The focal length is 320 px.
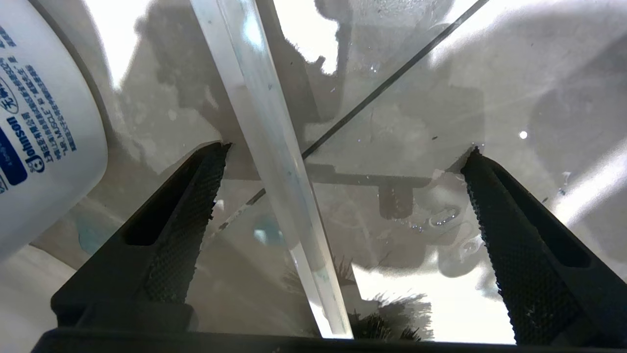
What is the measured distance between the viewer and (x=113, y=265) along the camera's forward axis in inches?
2.69

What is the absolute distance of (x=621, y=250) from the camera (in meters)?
0.128

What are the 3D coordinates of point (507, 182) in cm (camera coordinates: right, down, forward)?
(6.1, 0.2, 9.8)

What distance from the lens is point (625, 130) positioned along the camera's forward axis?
0.104 m

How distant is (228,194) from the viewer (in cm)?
14.3

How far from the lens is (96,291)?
0.205ft

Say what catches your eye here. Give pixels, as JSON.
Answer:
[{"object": "toilet brush", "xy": [274, 147]}, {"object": "white bottle", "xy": [44, 117]}]

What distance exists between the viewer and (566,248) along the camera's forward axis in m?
0.078

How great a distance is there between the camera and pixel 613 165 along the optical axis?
11.1 centimetres

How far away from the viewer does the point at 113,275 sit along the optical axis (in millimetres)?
66

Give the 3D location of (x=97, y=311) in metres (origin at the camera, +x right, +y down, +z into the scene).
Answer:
(-0.042, 0.026, 0.059)
